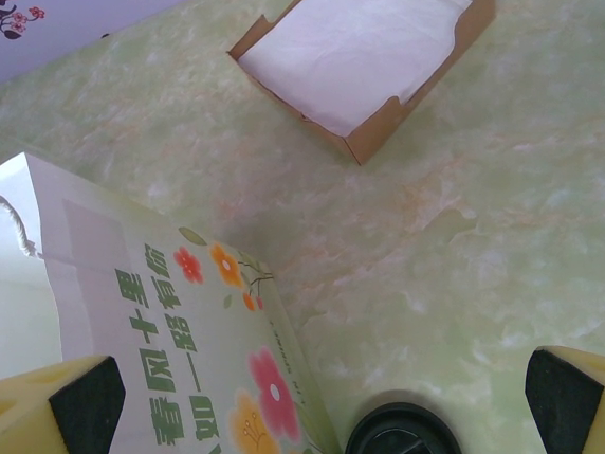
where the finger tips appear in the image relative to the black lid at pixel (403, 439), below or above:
above
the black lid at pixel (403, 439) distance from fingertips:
262 mm
